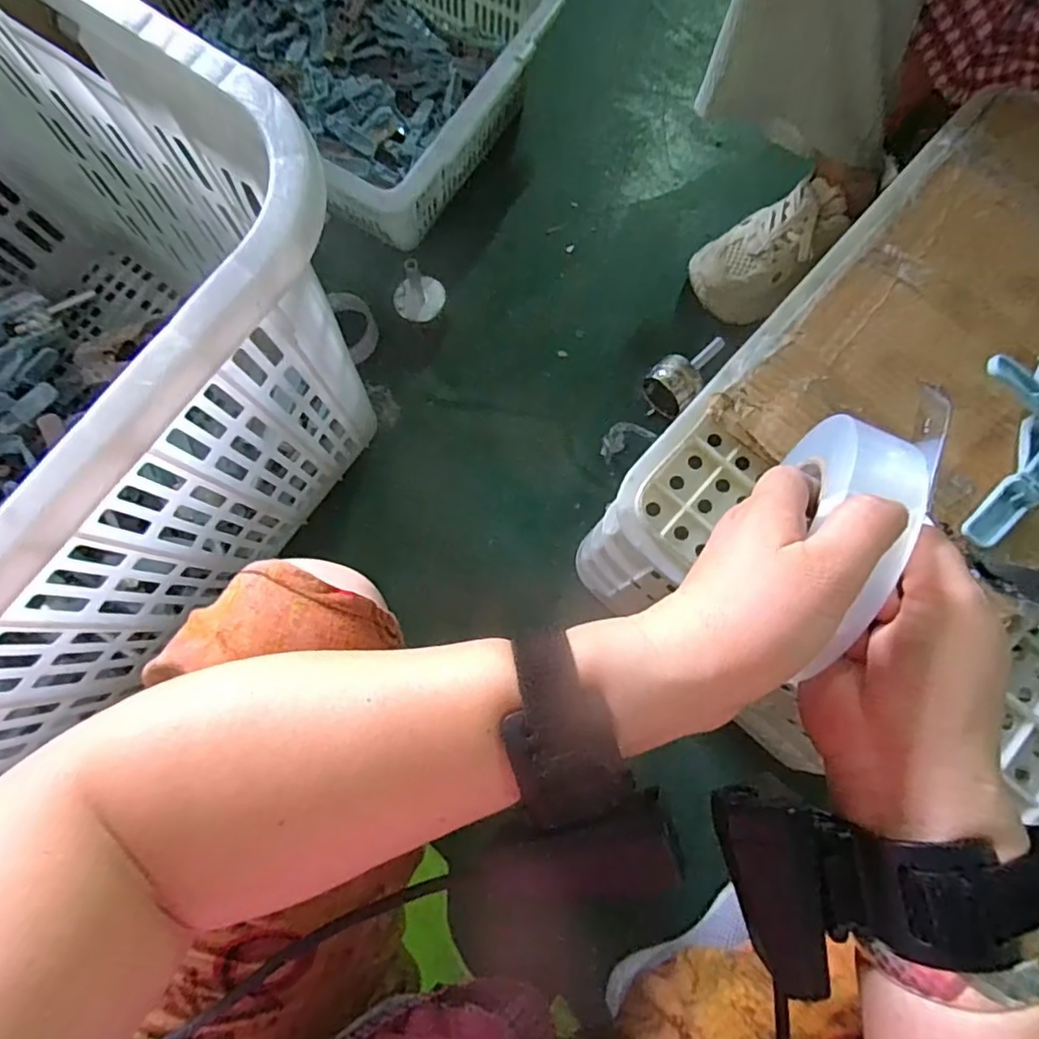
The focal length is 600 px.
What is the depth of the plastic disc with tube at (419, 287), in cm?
69.3
